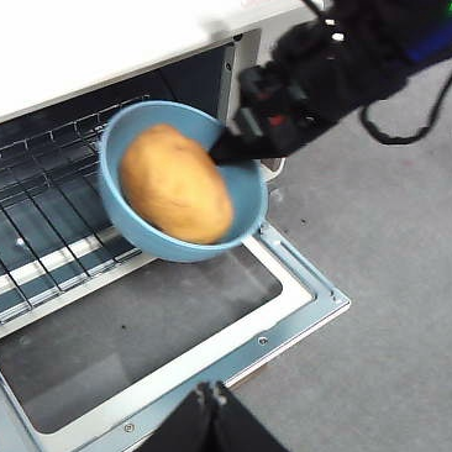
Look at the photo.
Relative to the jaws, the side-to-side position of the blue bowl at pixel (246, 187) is 2.7 cm to the right.
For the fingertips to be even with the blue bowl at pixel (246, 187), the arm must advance 32.8 cm.
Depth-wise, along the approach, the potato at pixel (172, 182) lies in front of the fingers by 28.5 cm.
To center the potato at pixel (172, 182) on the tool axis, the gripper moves 2.8 cm to the left and 0.3 cm up.
